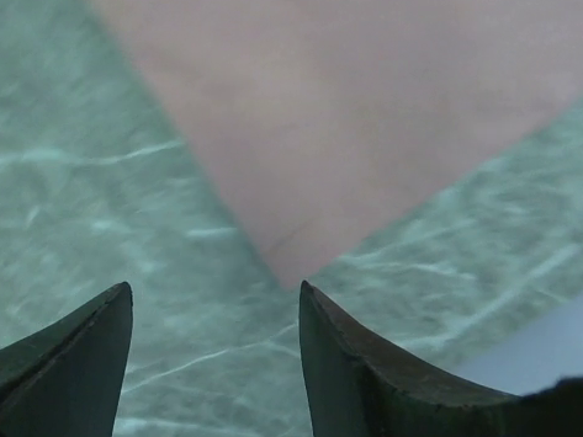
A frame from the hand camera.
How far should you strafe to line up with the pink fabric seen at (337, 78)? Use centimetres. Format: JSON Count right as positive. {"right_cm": 5.0}
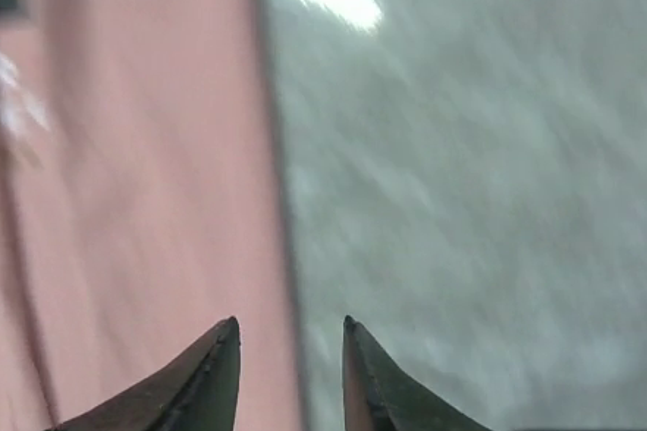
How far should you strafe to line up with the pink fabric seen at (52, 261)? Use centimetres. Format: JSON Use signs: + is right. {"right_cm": -12.5}
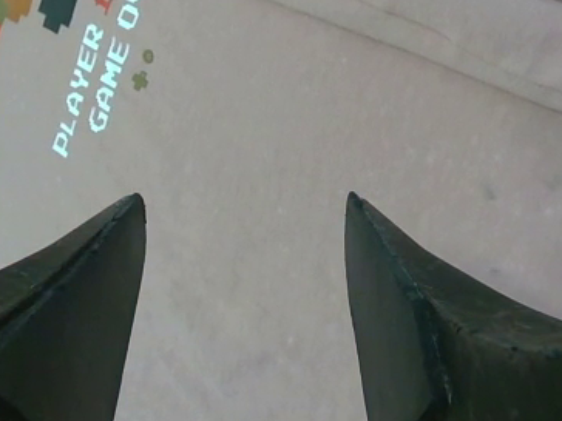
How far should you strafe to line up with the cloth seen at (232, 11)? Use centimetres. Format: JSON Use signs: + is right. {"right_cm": -1.1}
